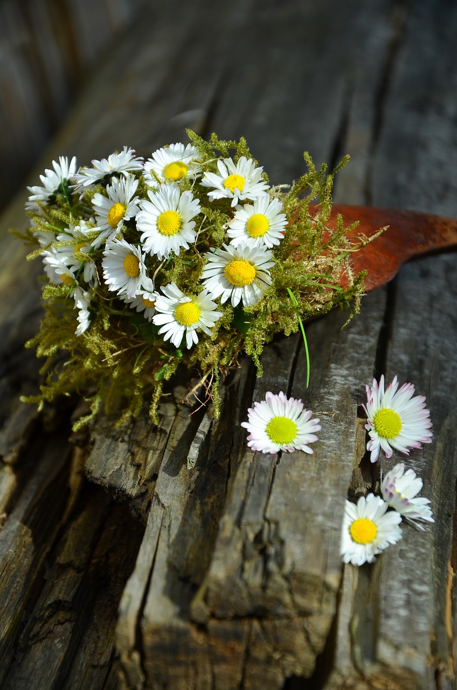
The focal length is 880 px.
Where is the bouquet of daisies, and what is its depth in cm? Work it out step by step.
Position in the image: (176, 267)
Opposite edges: (46, 305), (341, 220)
Apparent span = √((341 - 46)² + (305 - 220)²) = 307 px
Actual span ≈ 8.8 cm
Depth = focal length · actual span / apparent span = 880 · 8.8 / 307 = 25.2 cm
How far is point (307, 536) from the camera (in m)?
0.222
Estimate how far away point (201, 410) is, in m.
0.266
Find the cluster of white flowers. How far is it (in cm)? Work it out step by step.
Position in the image: (159, 236)
Opposite edges: (27, 207), (275, 244)
Apparent span = √((275 - 27)² + (244 - 207)²) = 251 px
Actual span ≈ 7.0 cm
Depth = focal length · actual span / apparent span = 880 · 7.0 / 251 = 24.5 cm
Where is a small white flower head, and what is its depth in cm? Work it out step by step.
Position in the image: (395, 419)
Opposite edges: (383, 374), (406, 455)
Apparent span = √((406 - 383)² + (455 - 374)²) = 84 px
Actual span ≈ 2.4 cm
Depth = focal length · actual span / apparent span = 880 · 2.4 / 84 = 25.1 cm
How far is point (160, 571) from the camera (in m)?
0.225
